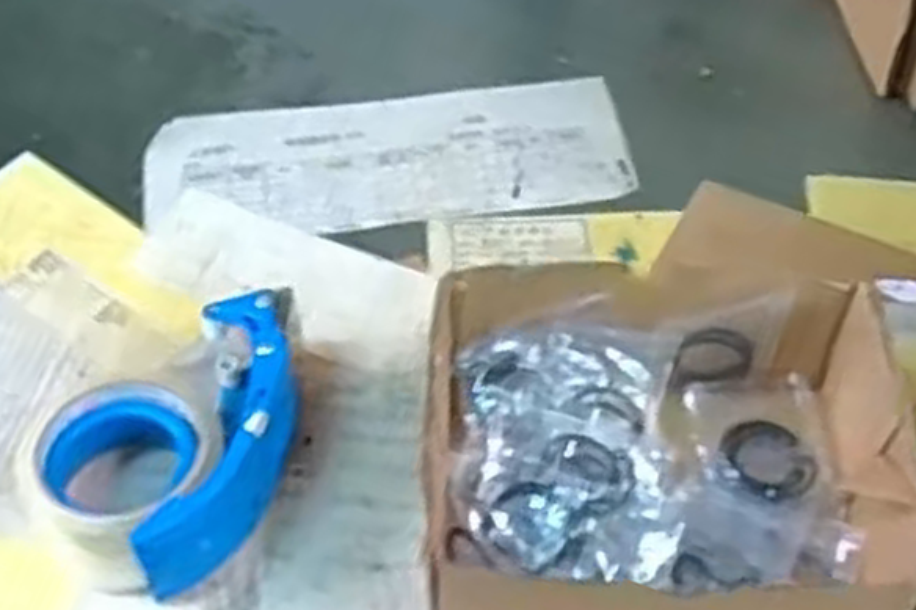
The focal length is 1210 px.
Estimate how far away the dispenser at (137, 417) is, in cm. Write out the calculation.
Edges: (19, 489), (292, 304)
Physical size ≈ 16.3 cm
Apparent size = √((292 − 19)² + (489 − 304)²) = 330 px
Distance from the camera = focal length × physical size / apparent size = 1210 × 16.3 / 330 = 59.8 cm
